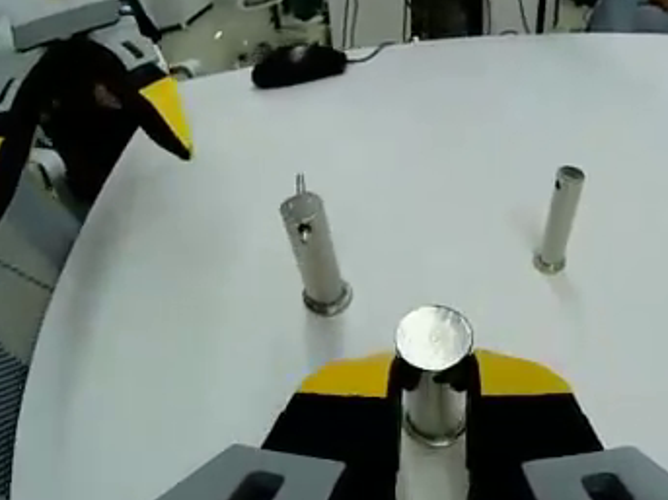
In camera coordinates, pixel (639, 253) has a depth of twenty centimetres.
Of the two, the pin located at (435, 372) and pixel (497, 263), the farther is pixel (497, 263).
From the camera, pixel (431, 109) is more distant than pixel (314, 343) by fifteen centimetres.
